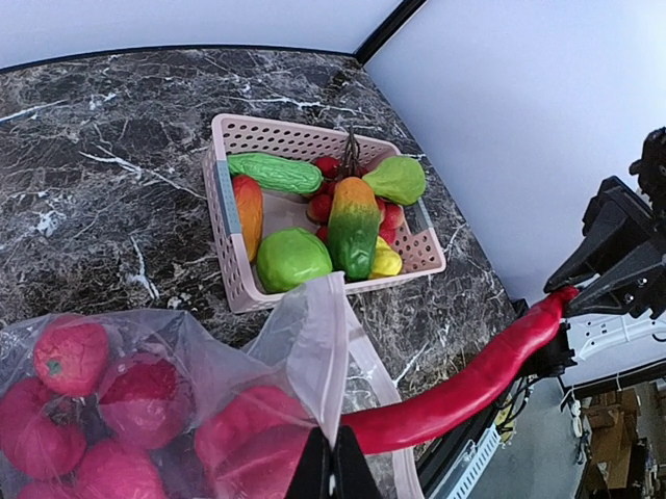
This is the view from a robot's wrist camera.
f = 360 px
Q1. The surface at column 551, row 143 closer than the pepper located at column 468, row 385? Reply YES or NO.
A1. NO.

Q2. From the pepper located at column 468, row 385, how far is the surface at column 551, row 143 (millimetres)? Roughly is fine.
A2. 668 millimeters.

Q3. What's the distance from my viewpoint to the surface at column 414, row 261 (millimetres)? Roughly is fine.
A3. 493 millimeters.

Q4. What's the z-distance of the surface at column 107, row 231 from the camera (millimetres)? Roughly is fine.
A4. 320 millimeters.

